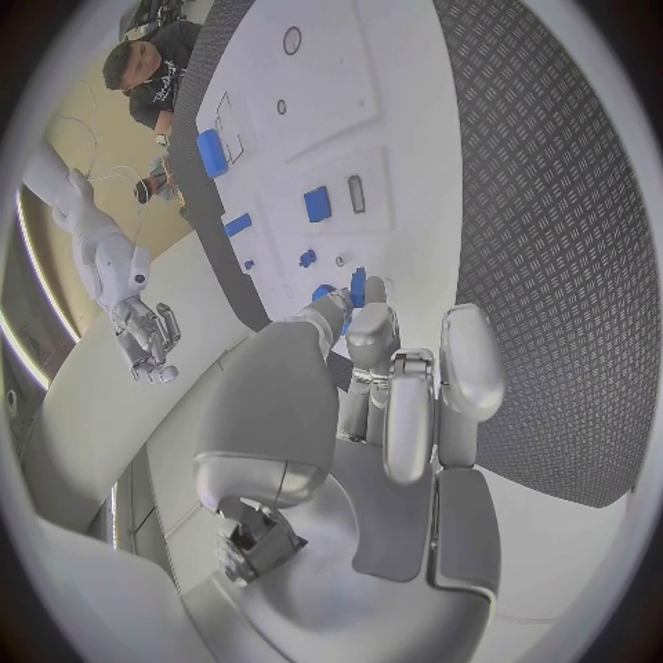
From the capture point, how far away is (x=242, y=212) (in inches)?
9.40

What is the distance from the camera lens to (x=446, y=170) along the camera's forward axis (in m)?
0.091

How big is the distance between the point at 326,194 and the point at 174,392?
4.517 ft

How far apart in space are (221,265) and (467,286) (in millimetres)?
594

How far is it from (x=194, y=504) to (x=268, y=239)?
3.992 feet

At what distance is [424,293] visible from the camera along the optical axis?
0.494 feet

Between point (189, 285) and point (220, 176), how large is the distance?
1317 millimetres

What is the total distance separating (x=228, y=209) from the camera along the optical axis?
285mm

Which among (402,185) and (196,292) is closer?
(402,185)

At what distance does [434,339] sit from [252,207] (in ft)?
0.849

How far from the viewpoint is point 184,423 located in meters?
1.048

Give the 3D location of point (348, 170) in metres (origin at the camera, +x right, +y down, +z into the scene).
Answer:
(0.011, -0.101, 0.125)

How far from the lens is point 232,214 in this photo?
0.261 m

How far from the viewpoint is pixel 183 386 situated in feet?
3.259

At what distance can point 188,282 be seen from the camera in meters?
1.181

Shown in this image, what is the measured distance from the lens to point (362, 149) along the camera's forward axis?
4.41 inches

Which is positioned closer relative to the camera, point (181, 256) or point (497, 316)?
point (497, 316)

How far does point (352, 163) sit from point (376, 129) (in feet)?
0.092

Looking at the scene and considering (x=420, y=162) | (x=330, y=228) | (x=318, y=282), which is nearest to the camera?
(x=420, y=162)

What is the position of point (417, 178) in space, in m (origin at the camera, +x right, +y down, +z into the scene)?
(0.056, -0.084, 0.104)

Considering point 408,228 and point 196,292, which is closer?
point 408,228

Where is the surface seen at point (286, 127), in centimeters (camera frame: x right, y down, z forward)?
(-4.5, -15.2, 13.1)

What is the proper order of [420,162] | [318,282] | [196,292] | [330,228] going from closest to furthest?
[420,162], [330,228], [318,282], [196,292]
